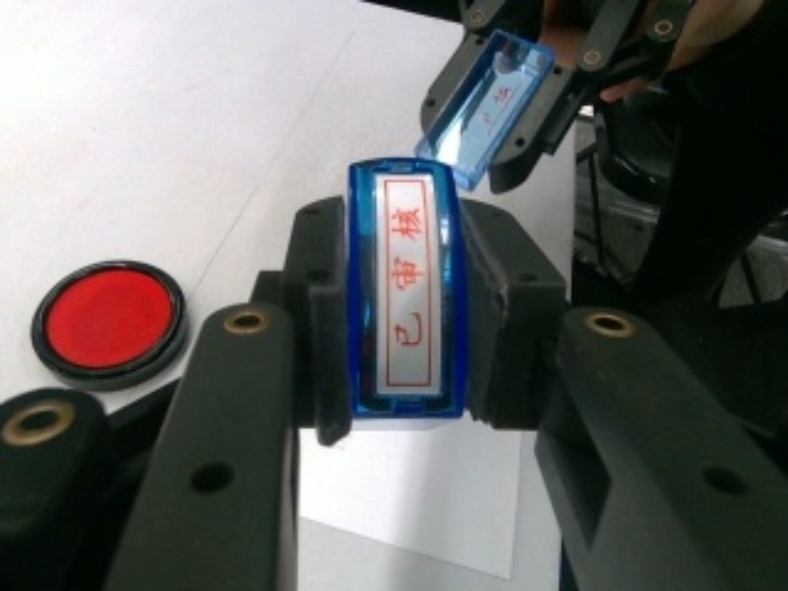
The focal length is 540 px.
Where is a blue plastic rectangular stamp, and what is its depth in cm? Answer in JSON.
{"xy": [464, 139], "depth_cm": 17.4}
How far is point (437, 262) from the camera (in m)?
0.10
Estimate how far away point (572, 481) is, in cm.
7.8
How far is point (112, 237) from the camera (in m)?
0.30
